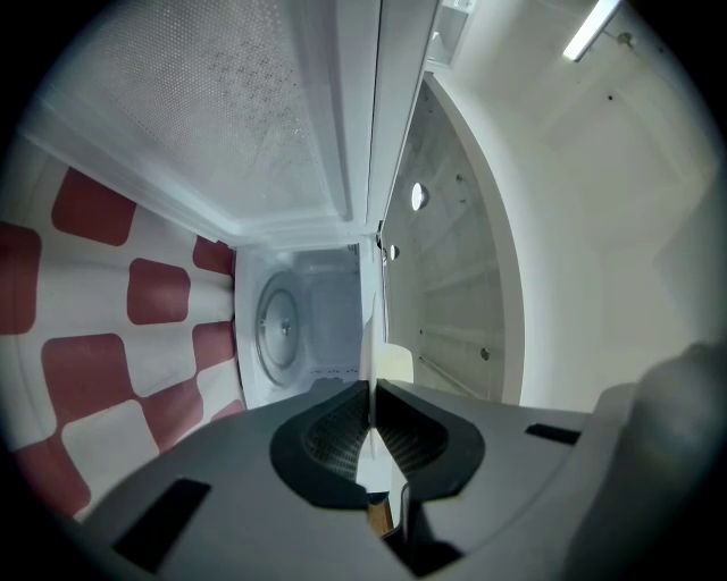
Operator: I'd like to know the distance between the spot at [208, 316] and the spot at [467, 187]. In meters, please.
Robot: 3.734 m
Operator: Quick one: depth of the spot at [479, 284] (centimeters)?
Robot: 273.0 cm
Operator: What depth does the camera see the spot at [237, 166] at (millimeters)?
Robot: 105 mm
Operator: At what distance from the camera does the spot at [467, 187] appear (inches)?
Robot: 101.3 in
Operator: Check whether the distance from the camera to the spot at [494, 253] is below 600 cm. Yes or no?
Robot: Yes
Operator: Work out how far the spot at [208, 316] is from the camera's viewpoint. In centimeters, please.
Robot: 19.7 cm
